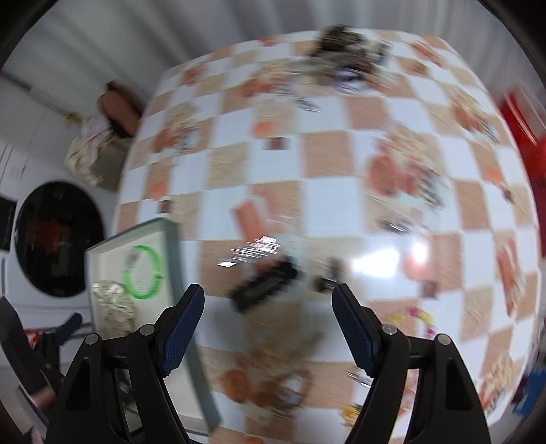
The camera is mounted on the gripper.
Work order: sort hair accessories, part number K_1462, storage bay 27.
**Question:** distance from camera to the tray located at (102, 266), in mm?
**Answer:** roughly 295 mm

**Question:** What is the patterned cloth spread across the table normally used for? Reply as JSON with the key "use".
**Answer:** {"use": "covering and protecting a table"}

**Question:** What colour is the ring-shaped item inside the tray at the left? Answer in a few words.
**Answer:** Bright green

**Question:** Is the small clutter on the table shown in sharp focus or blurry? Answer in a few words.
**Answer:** Somewhat blurry

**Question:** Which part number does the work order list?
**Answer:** The work order lists part number K_1462.

